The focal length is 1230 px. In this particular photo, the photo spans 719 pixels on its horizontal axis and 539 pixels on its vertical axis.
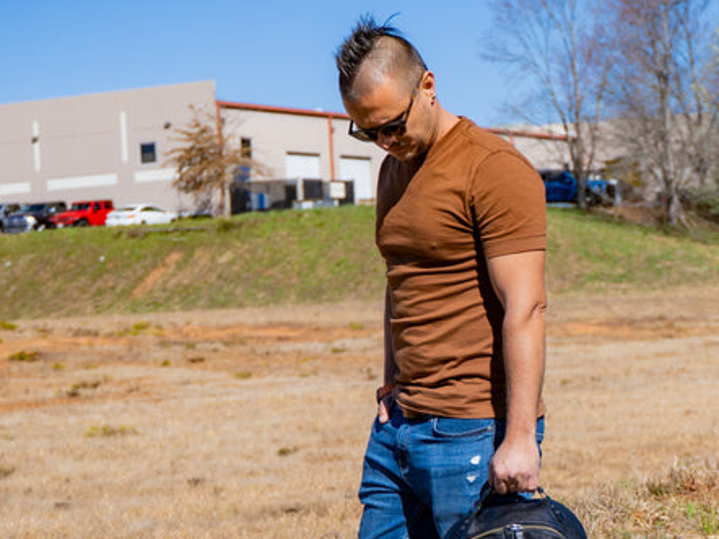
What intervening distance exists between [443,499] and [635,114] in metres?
43.1

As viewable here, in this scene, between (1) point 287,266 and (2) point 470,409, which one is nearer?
(2) point 470,409

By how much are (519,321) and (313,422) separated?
9.56m

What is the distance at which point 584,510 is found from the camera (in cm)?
670

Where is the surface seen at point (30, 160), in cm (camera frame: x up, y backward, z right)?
(610, -7303, -1849)

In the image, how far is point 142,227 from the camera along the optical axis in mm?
47541

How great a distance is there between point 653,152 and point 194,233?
1673 cm

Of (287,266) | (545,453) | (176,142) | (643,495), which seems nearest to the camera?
(643,495)

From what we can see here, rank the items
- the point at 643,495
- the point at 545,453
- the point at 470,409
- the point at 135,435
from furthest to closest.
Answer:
1. the point at 135,435
2. the point at 545,453
3. the point at 643,495
4. the point at 470,409

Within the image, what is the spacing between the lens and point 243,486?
930 centimetres

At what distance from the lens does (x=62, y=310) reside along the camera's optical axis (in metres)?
40.0

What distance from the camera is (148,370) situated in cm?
1908

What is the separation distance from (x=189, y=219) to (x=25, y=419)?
132 feet

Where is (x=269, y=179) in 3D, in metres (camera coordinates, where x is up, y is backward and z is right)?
(4.78, -67.68, -4.76)

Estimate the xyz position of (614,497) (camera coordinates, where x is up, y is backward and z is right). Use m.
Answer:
(-1.34, -7.05, 1.49)

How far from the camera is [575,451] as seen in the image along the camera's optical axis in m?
9.83

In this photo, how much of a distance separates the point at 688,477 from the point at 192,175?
5392 cm

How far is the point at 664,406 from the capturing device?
12.5 metres

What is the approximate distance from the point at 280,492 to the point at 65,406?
682 cm

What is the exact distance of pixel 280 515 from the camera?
8.02 meters

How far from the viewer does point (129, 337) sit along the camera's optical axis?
24.9 m
